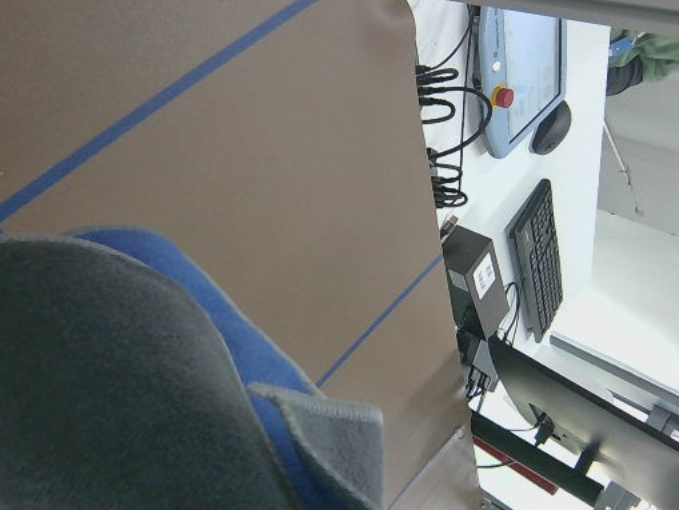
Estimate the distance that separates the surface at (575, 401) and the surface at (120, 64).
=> ~803 mm
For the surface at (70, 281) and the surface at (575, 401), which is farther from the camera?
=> the surface at (575, 401)
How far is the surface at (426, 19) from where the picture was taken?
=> ~775 mm
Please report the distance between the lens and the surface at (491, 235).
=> ~1150 mm
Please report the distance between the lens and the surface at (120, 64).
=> ~402 mm
